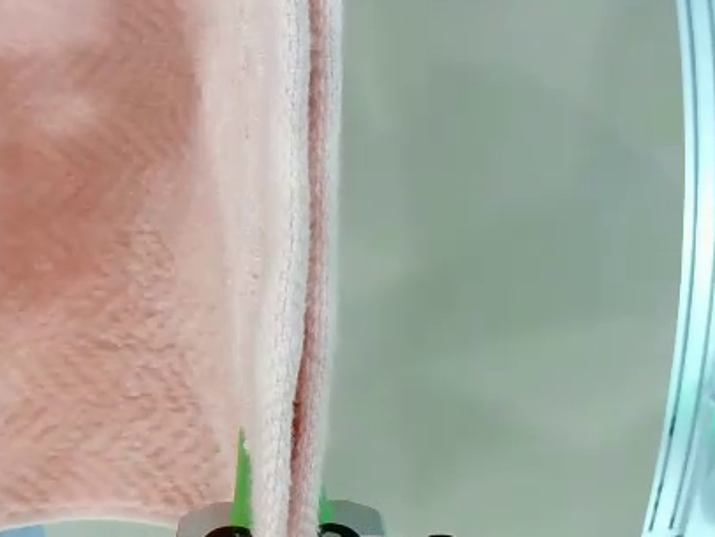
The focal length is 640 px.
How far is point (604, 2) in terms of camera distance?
46.7 centimetres

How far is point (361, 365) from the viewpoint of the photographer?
1.707 ft

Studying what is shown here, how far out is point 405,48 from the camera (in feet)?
1.566

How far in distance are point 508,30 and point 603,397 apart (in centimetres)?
31.4

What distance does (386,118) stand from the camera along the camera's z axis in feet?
1.598

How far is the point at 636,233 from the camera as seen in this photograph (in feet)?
1.637

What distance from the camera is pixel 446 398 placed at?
0.525m

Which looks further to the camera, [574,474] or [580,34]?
[574,474]

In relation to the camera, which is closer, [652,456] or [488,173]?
[488,173]

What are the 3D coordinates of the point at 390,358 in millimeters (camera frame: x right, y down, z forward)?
(27, 73, 519)

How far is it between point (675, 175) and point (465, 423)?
0.903 feet

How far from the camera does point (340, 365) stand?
520 millimetres

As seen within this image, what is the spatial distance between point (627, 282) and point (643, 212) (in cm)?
6.0

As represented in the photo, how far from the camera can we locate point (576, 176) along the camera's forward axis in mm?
492

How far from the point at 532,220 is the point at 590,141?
8.1 centimetres

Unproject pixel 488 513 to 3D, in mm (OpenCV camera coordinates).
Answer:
(123, 219, 543)

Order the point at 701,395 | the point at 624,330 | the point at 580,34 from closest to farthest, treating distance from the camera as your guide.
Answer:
the point at 580,34 → the point at 624,330 → the point at 701,395

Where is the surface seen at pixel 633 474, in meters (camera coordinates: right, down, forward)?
(0.260, 0.186, 0.536)

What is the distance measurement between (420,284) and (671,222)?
223 millimetres

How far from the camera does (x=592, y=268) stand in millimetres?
504

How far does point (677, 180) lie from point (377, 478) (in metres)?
0.362

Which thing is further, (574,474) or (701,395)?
(701,395)

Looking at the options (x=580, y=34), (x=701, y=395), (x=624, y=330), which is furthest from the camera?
(x=701, y=395)
